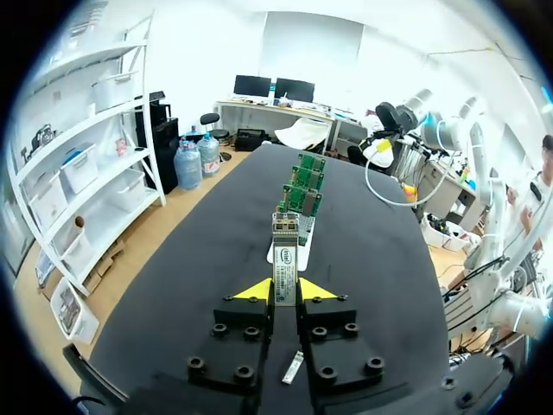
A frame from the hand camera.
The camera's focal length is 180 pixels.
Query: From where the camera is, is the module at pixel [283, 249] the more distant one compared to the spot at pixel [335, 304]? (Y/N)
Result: Y
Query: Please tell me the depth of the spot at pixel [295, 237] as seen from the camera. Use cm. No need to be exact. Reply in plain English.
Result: About 11 cm from the camera.
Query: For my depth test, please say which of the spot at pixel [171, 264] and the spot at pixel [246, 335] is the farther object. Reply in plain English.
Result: The spot at pixel [171, 264] is further away.
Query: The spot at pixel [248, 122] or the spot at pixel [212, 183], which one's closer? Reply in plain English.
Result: It's the spot at pixel [212, 183].
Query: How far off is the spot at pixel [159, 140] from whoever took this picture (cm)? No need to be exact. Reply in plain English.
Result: It's about 124 cm away.
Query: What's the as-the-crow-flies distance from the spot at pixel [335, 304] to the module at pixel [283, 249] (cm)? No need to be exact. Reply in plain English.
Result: Best guess: 5 cm.
